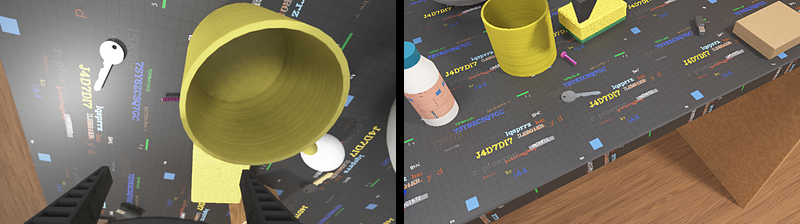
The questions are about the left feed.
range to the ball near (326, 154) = 19.1 cm
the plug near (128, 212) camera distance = 29.1 cm
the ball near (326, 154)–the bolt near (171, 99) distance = 15.8 cm
